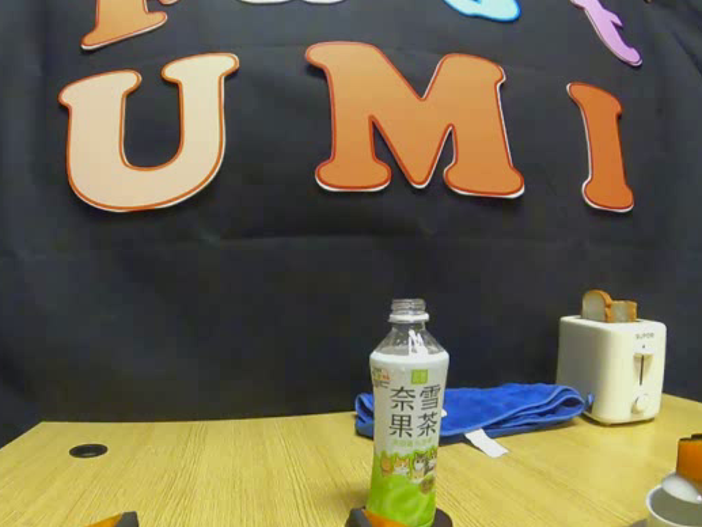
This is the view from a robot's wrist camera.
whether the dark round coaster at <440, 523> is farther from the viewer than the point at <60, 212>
No.
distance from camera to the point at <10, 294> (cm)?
58.4cm.
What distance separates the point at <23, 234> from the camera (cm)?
60.3cm.
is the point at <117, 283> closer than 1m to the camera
Yes.
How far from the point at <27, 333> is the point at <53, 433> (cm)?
21.2cm.
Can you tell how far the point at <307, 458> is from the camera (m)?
0.503m.
